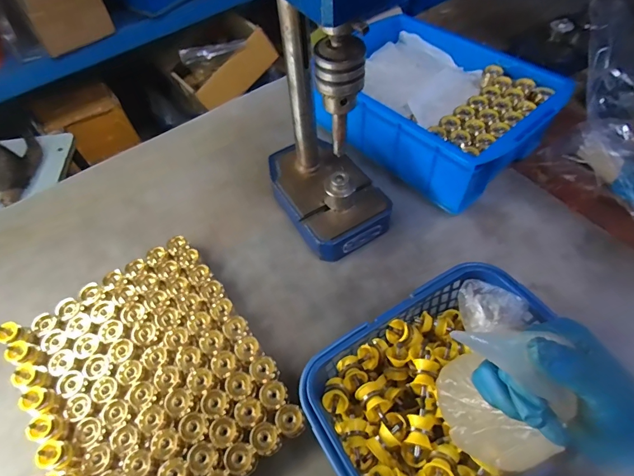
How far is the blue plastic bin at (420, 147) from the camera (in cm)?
62.8
